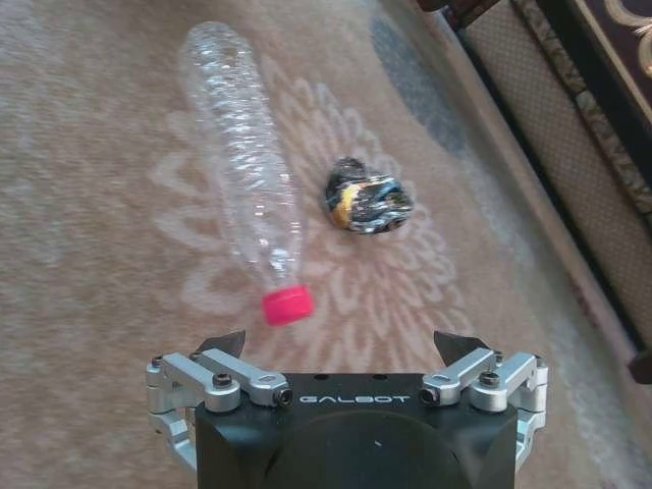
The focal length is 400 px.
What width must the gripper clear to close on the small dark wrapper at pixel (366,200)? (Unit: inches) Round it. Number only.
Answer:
3
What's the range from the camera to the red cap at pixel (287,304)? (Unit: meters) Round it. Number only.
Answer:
0.24
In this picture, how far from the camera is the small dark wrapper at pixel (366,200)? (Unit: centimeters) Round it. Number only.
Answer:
40
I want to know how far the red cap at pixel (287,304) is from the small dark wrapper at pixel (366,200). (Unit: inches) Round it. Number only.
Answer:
7
